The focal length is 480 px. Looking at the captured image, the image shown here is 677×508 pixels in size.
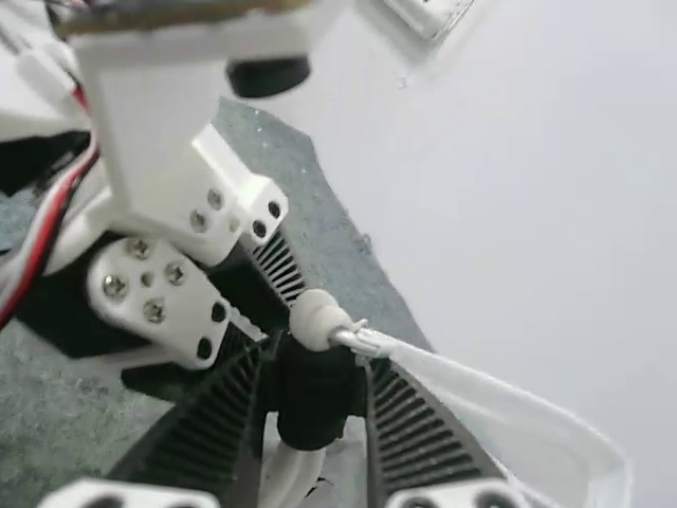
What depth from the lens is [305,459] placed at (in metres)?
0.132

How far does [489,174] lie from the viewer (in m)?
0.540

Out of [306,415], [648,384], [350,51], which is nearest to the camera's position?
[306,415]

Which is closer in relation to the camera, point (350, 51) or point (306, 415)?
point (306, 415)

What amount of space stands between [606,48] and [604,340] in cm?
29.2

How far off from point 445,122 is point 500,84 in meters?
0.074

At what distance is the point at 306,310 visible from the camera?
0.398 feet

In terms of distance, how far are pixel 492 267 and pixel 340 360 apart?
0.434 meters

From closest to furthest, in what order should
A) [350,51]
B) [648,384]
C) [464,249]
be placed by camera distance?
[648,384] < [464,249] < [350,51]

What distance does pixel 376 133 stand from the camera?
0.645m

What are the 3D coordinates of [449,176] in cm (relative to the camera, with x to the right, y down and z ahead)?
(12.0, -9.3, 57.0)

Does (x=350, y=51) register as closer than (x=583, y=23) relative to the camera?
No

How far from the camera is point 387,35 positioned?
65.7 cm

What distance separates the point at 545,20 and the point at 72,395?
1.852 ft

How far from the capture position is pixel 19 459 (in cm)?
23.5

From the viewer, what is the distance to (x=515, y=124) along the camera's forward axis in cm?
53.0

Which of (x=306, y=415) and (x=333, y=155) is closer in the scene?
(x=306, y=415)

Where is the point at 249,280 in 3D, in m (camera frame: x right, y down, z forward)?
(-0.035, 0.009, 0.168)

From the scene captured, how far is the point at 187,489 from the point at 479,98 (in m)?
0.560

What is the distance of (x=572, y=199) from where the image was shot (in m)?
0.482

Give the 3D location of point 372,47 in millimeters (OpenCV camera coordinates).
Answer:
(34, -291, 670)

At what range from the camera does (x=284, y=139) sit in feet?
2.432

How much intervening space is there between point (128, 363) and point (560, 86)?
1.685 ft
